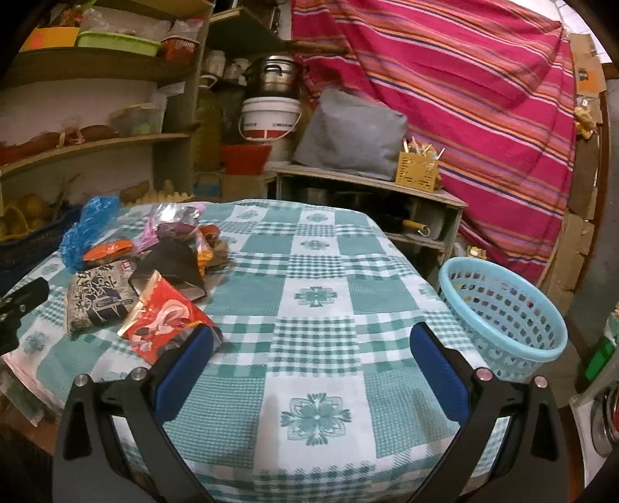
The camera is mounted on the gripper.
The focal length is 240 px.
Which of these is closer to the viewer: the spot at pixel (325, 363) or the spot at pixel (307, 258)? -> The spot at pixel (325, 363)
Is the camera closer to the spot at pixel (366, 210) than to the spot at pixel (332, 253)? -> No
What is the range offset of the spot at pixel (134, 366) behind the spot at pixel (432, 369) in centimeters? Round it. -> About 7 centimeters
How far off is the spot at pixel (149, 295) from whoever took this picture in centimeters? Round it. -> About 19 centimeters
